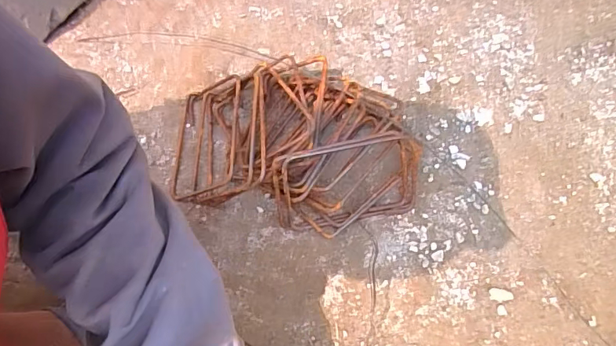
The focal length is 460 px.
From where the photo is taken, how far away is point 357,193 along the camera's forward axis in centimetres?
54.6

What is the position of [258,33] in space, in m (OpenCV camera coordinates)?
(-0.070, -0.199, 0.659)

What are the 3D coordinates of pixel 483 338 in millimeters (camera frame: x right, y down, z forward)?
(176, 166, 465)

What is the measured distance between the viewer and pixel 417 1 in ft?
2.284

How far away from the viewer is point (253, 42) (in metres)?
0.647

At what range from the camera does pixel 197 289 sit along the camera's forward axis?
11.82 inches

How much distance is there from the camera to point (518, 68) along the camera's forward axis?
631 mm

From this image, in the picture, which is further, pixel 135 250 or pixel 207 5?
pixel 207 5

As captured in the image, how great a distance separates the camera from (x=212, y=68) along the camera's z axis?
0.636 meters

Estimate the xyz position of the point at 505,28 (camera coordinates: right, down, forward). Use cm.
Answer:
(28.5, -20.8, 66.8)

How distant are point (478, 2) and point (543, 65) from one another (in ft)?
0.467

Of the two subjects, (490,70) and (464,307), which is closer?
(464,307)

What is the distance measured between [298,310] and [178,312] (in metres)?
0.213

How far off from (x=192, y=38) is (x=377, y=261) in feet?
1.355

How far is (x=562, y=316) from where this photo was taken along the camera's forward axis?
0.473 metres

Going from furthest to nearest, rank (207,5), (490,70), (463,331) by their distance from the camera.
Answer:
(207,5), (490,70), (463,331)

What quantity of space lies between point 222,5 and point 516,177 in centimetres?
50.4

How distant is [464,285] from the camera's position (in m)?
0.493

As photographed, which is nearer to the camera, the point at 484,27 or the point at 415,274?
the point at 415,274

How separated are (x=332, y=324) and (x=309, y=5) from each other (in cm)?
47.3

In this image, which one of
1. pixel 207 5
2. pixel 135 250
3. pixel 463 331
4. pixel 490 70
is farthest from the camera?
pixel 207 5

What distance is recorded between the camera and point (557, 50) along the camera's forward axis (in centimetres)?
65.3

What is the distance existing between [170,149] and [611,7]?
68.6cm
